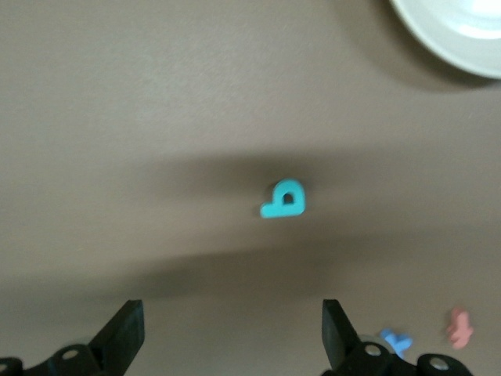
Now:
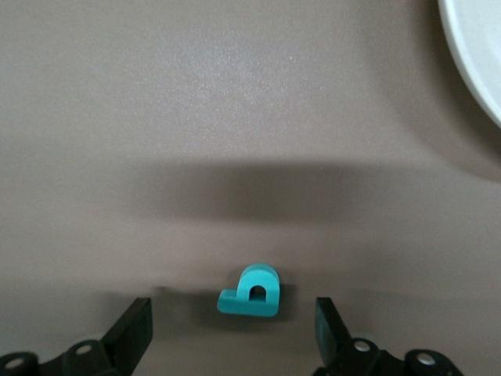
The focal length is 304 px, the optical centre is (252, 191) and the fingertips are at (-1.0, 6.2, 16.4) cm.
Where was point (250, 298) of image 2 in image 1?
[283, 203]
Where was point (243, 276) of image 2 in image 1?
[276, 188]
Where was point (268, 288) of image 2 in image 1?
[295, 193]
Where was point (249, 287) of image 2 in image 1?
[281, 194]
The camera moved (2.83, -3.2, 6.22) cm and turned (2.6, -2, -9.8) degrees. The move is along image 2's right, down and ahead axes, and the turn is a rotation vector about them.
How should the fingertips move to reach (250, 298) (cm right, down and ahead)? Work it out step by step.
Same point in image 1: (283, 203)
Lens distortion: small
Without the rotation = (283, 203) rotated by (-2.6, 2, 9.8) degrees = (290, 223)
Shift in y = 223 - 298 = -75 px
Pixels from centre = 223 - 191 = 32 px
Depth = (focal length * move down - pixels from centre * move ahead) / shift = (304 * (-3.2) - 32 * 6.22) / (-75) = (-972.8 - 199.04) / (-75) = -1171.84 / (-75) = 15.6 cm
Right of the camera = (x - centre x) * depth / focal length = (250 - 252) * 15.6 / 304 = -0.1 cm
Down from the camera = (y - centre y) * depth / focal length = (298 - 191) * 15.6 / 304 = 5.5 cm
Offset = (right, down, depth) - fingertips = (-0.1, 5.5, 15.6) - (-1.0, 6.2, 16.4) = (0.9, -0.7, -0.8) cm
Is that point where the fingertips would close? yes
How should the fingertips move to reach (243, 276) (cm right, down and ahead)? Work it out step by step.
Same point in image 1: (276, 188)
Lens distortion: small
Without the rotation = (276, 188) rotated by (-2.6, 2, 9.8) degrees = (286, 207)
Shift in y = 207 - 276 = -69 px
Pixels from centre = 207 - 191 = 16 px
Depth = (focal length * move down - pixels from centre * move ahead) / shift = (304 * (-3.2) - 16 * 6.22) / (-69) = (-972.8 - 99.52) / (-69) = -1072.32 / (-69) = 15.5 cm
Right of the camera = (x - centre x) * depth / focal length = (243 - 252) * 15.5 / 304 = -0.5 cm
Down from the camera = (y - centre y) * depth / focal length = (276 - 191) * 15.5 / 304 = 4.3 cm
Offset = (right, down, depth) - fingertips = (-0.5, 4.3, 15.5) - (-1.0, 6.2, 16.4) = (0.5, -1.9, -0.9) cm
Is that point where the fingertips would close? no
